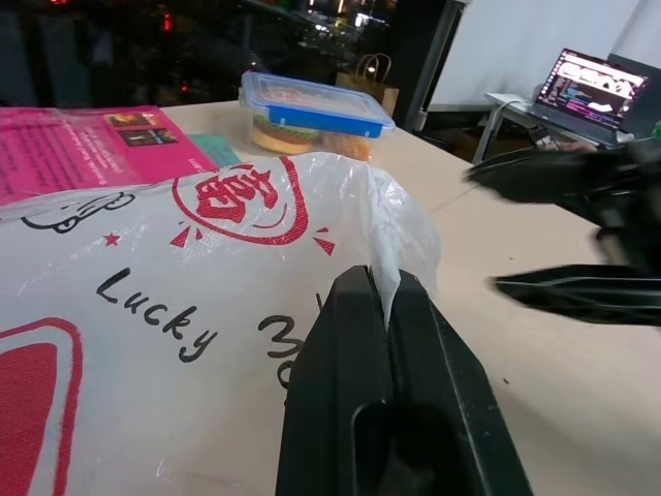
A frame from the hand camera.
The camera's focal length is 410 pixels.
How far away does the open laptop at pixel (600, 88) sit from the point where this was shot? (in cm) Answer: 131.2
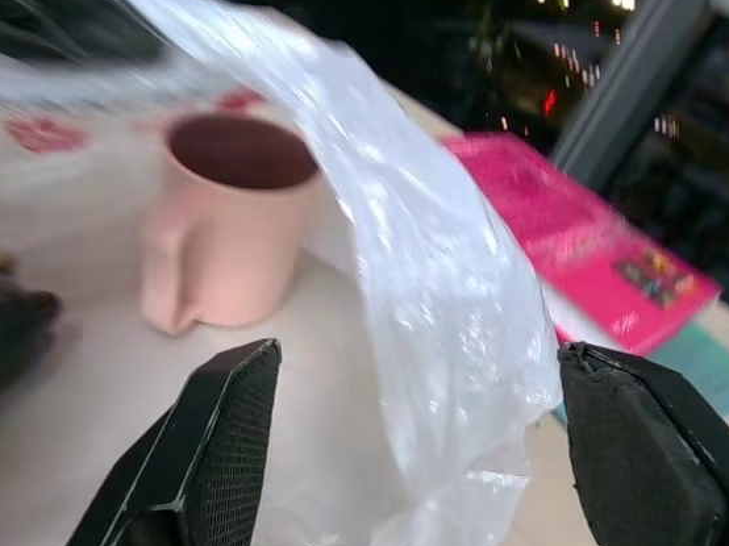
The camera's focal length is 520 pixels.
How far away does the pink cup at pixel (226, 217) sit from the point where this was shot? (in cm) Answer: 22.8
